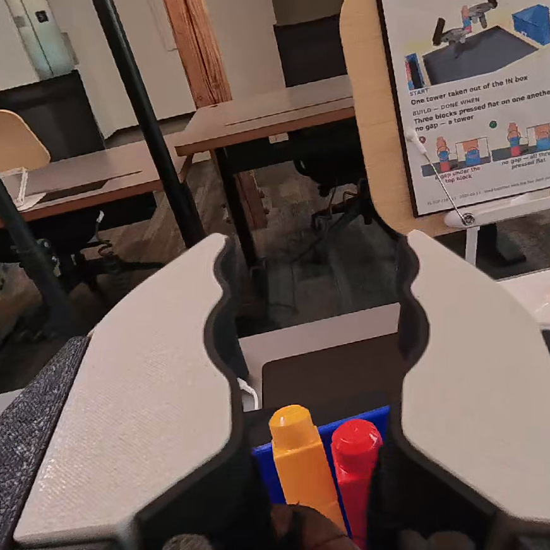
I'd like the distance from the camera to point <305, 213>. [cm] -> 293.8
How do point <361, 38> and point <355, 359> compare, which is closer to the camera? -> point <361, 38>
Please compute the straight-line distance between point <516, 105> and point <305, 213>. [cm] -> 252.0
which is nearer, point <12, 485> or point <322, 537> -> point <12, 485>
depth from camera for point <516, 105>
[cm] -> 42.6
